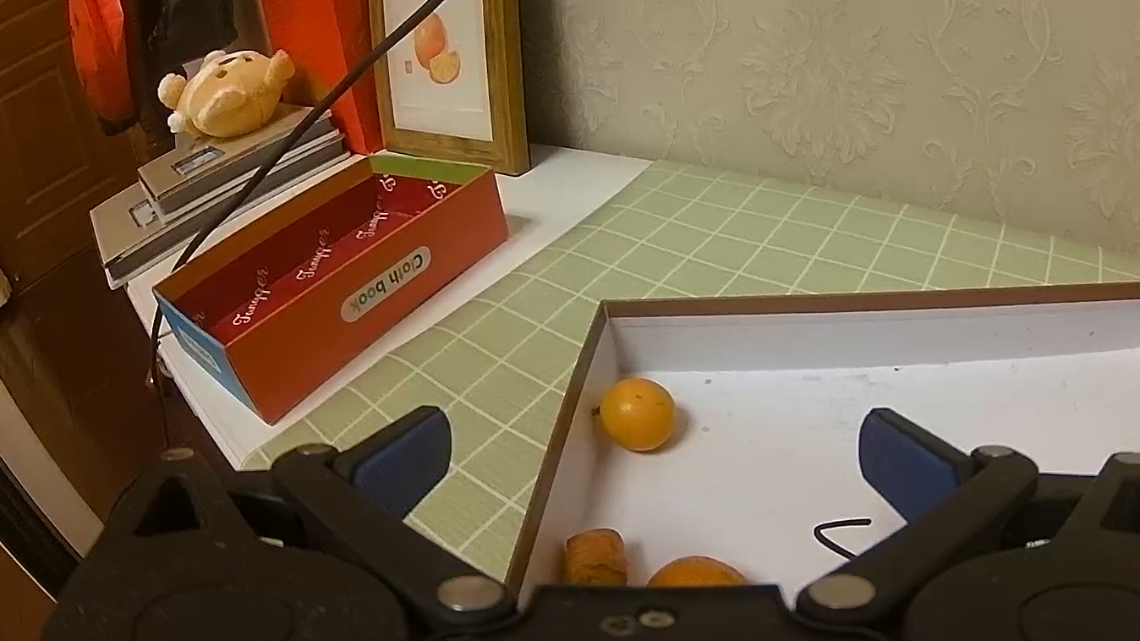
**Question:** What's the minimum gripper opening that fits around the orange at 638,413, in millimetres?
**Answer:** 34

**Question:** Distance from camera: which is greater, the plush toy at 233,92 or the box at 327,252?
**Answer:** plush toy

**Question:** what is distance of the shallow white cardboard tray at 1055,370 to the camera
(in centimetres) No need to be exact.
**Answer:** 28

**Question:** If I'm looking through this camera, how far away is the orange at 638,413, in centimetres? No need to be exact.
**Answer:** 27

